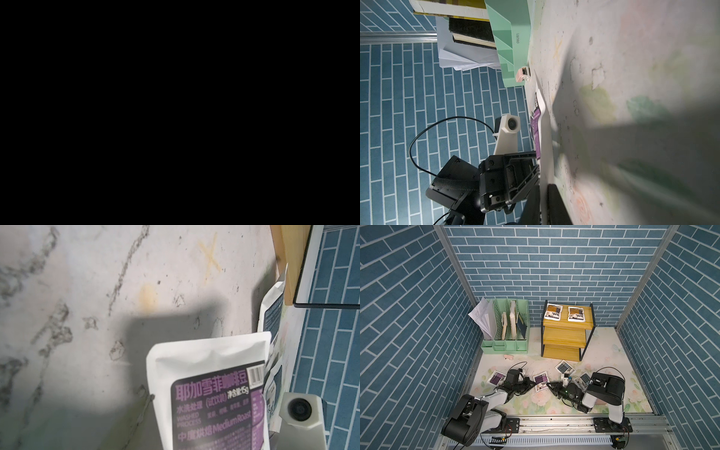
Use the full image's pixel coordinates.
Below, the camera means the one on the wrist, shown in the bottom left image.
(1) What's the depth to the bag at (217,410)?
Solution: Approximately 0.110 m.
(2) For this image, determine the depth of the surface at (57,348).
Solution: Maybe 0.064 m.
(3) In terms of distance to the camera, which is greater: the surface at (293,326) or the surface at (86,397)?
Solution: The surface at (293,326) is the farther one.
